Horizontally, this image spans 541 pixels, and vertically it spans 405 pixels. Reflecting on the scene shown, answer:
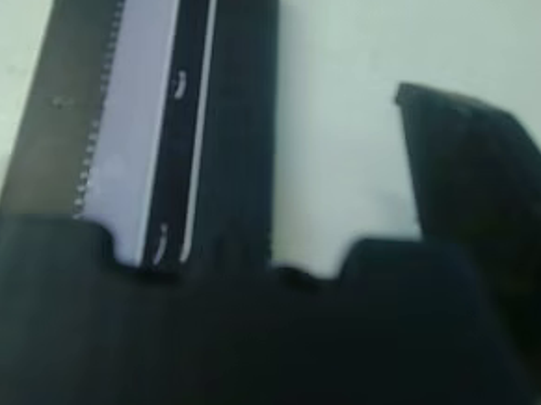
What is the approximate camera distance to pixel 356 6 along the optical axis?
172mm

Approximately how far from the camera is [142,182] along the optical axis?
0.107 m

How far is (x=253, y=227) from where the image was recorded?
0.367 ft

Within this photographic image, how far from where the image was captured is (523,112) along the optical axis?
0.173 meters

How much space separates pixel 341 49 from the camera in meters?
0.165

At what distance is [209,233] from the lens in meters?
0.108

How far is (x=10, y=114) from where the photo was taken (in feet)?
0.439

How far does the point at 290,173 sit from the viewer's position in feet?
0.486
